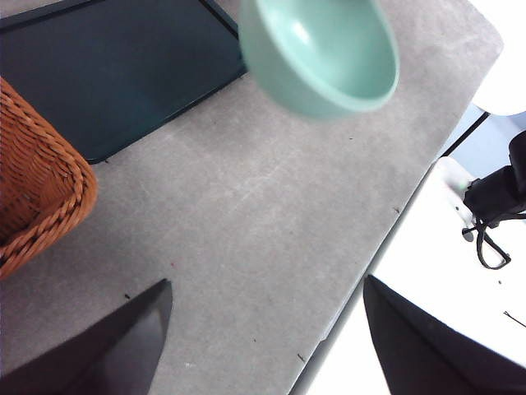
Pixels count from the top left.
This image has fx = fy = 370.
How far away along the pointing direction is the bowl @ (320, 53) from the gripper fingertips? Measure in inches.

Roughly 11.3 in

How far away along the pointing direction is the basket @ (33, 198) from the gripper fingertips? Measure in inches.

Roughly 6.5 in

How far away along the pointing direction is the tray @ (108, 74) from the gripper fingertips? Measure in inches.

Roughly 11.1 in

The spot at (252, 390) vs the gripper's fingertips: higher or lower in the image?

Lower

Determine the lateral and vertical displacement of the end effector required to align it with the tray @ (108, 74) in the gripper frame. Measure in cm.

Left by 15.9 cm / up by 5.6 cm

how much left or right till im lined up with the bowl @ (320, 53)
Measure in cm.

Right by 5.0 cm

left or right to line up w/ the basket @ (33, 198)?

Left

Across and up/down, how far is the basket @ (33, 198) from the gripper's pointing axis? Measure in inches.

Left by 7.2 in / down by 1.2 in

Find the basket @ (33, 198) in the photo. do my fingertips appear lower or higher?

Lower

